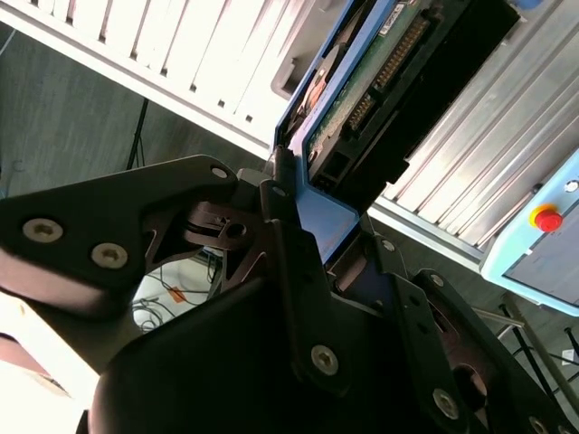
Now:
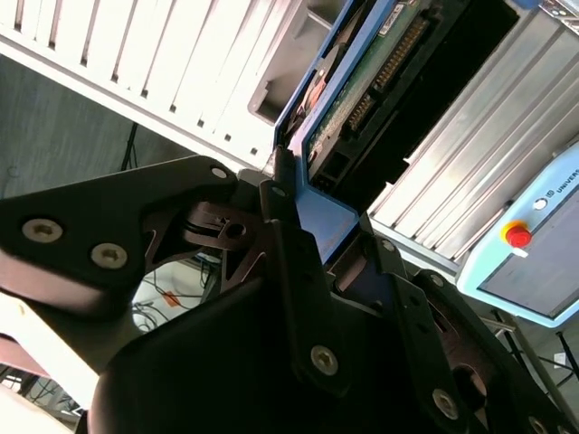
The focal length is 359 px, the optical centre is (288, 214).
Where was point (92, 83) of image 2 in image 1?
[109, 61]
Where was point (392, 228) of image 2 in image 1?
[415, 213]
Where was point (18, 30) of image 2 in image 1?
[35, 4]
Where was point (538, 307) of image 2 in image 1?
[563, 296]
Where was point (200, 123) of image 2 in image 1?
[221, 103]
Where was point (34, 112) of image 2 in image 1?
[40, 105]
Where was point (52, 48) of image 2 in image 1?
[70, 23]
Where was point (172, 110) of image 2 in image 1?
[192, 90]
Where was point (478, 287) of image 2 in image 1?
[503, 274]
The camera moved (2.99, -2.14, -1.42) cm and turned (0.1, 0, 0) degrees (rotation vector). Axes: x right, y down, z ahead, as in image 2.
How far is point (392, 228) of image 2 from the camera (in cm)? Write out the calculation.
Match in image 1: (415, 213)
Lens distortion: small
Without the rotation = (415, 213) rotated by (-0.1, 0, 0) degrees = (415, 214)
Disparity in x = 415 - 392 = 23 px
Pixels from centre = 415 - 288 = 127 px
Depth = (focal length × move right - pixels from centre × move ahead) / disparity = (359 × 2.99 - 127 × (-1.42)) / 23 = (1073.41 - (-180.34)) / 23 = 1253.75 / 23 = 54.5 cm
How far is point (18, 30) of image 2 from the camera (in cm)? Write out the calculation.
Match in image 1: (35, 4)
Lens distortion: small
Without the rotation = (35, 4) rotated by (-0.1, 0, 0) degrees = (35, 5)
Disparity in y = 5 - 30 = -25 px
Pixels from centre = 5 - 214 = -209 px
Depth = (focal length × move down - pixels from centre × move ahead) / disparity = (359 × (-2.14) - (-209) × (-1.42)) / (-25) = (-768.26 - 296.78) / (-25) = -1065.04 / (-25) = 42.6 cm
